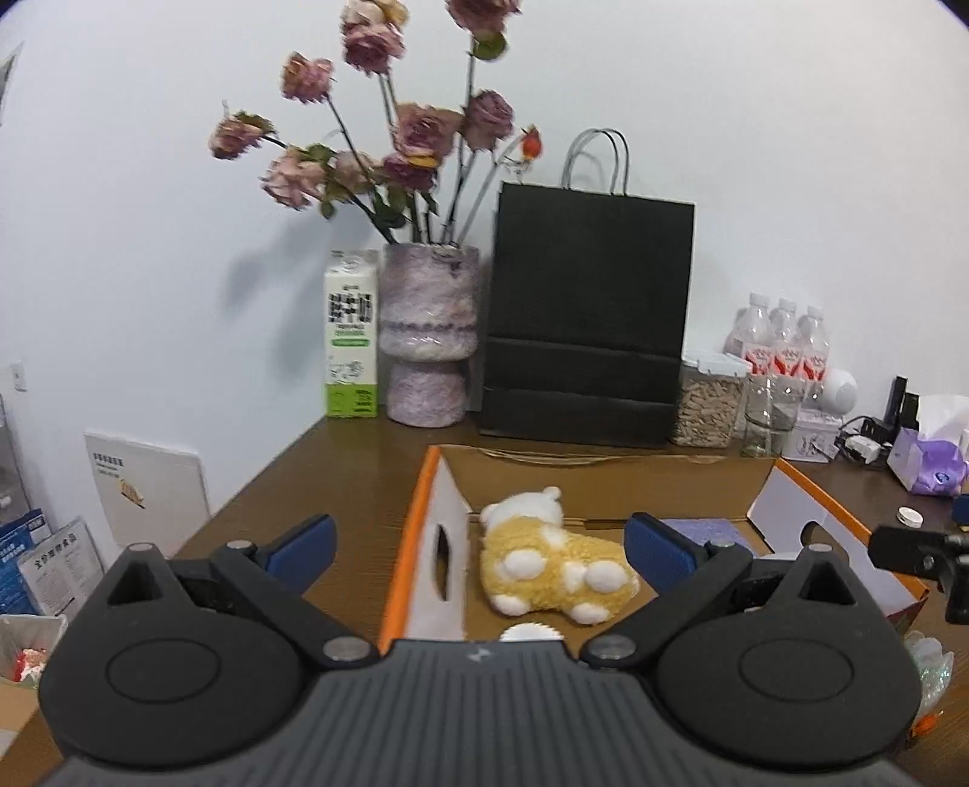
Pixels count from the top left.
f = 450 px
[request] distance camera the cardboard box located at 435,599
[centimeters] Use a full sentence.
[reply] From the viewpoint of this photo, the cardboard box located at 435,599 is 22.9 centimetres away.
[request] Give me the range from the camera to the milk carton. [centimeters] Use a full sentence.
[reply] In this image, the depth of the milk carton is roughly 57.0 centimetres.
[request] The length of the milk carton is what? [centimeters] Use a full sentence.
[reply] At its longest, the milk carton measures roughly 23.0 centimetres.
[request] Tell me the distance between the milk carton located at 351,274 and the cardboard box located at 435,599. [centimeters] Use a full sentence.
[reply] The vector from the milk carton located at 351,274 to the cardboard box located at 435,599 has a length of 46.6 centimetres.
